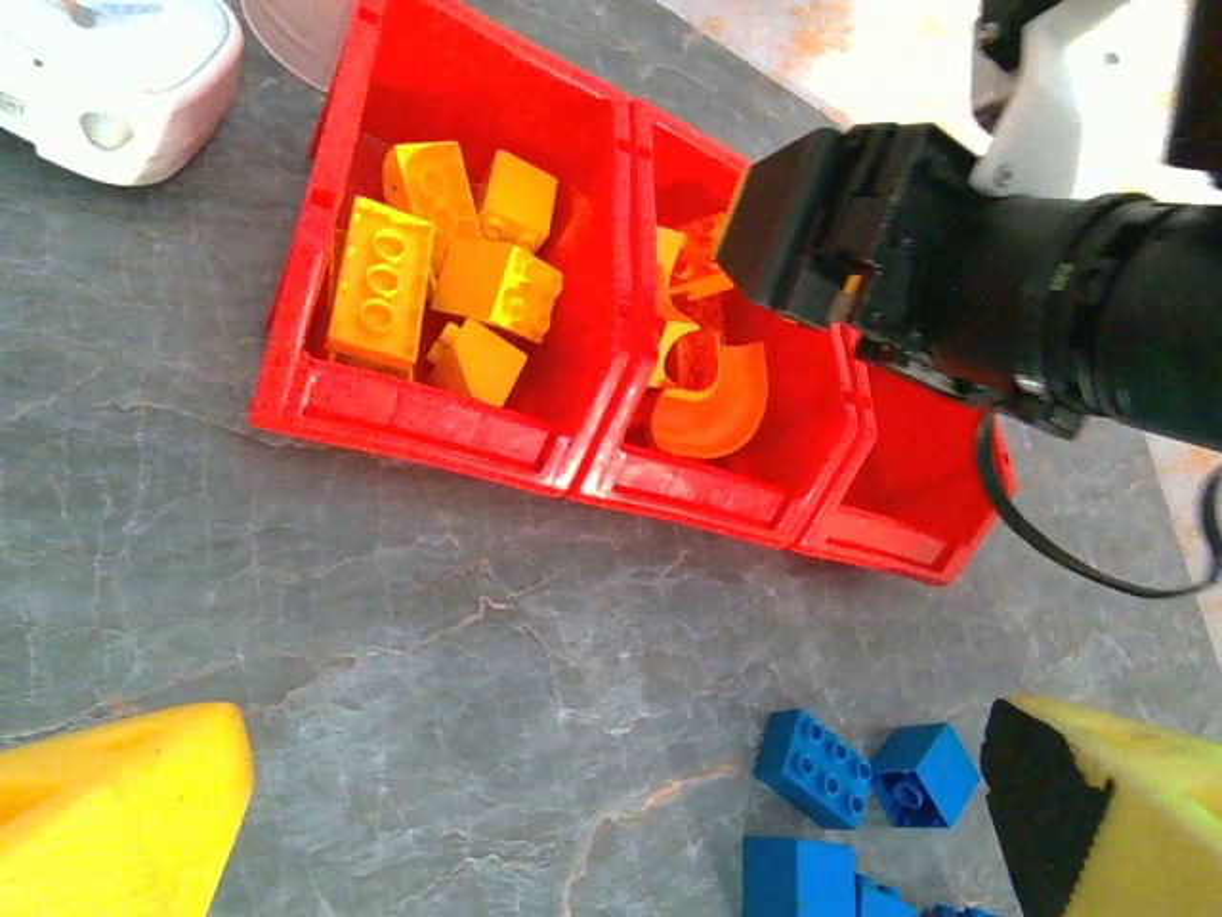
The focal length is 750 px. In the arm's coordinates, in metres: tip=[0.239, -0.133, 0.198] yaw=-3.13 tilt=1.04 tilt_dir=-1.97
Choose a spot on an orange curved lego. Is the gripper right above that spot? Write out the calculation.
Orange curved lego: pixel (715, 421)
Spot straight below the gripper: (281, 795)
Error right in the picture ~ 0.157 m
Error up in the picture ~ 0.164 m
Picture right, in the arm's axes = (cos(yaw), sin(yaw)) = (cos(-3.13), sin(-3.13)) = (-1.000, -0.012)
Picture up, in the arm's axes = (-sin(yaw), cos(yaw)) = (0.012, -1.000)
Move = error right * picture right + error up * picture up = 0.157 * (-1.000, -0.012) + 0.164 * (0.012, -1.000) = (-0.155, -0.166) m
Target = tip + move = (0.239, -0.133) + (-0.155, -0.166) = (0.084, -0.299) m
Length of the move = sqrt((-0.155)**2 + (-0.166)**2) = 0.227 m
Lined up (within 0.02 m)? 0.227 >= 0.02, so no
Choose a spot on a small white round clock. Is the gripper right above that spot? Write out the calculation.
Small white round clock: pixel (117, 86)
Spot straight below the gripper: (281, 795)
Error right in the picture ~ -0.100 m
Error up in the picture ~ 0.209 m
Picture right, in the arm's axes = (cos(yaw), sin(yaw)) = (cos(-3.13), sin(-3.13)) = (-1.000, -0.012)
Picture up, in the arm's axes = (-sin(yaw), cos(yaw)) = (0.012, -1.000)
Move = error right * picture right + error up * picture up = -0.100 * (-1.000, -0.012) + 0.209 * (0.012, -1.000) = (0.103, -0.208) m
Target = tip + move = (0.239, -0.133) + (0.103, -0.208) = (0.342, -0.341) m
Length of the move = sqrt(0.103**2 + (-0.208)**2) = 0.232 m
Lined up (within 0.02 m)? 0.232 >= 0.02, so no
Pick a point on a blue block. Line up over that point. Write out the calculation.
Blue block: pixel (804, 759)
Spot straight below the gripper: (281, 795)
Error right in the picture ~ 0.209 m
Error up in the picture ~ 0.019 m
Picture right, in the arm's axes = (cos(yaw), sin(yaw)) = (cos(-3.13), sin(-3.13)) = (-1.000, -0.012)
Picture up, in the arm's axes = (-sin(yaw), cos(yaw)) = (0.012, -1.000)
Move = error right * picture right + error up * picture up = 0.209 * (-1.000, -0.012) + 0.019 * (0.012, -1.000) = (-0.209, -0.022) m
Target = tip + move = (0.239, -0.133) + (-0.209, -0.022) = (0.030, -0.155) m
Length of the move = sqrt((-0.209)**2 + (-0.022)**2) = 0.210 m
Already lined up (within 0.02 m)? 0.210 >= 0.02, so no
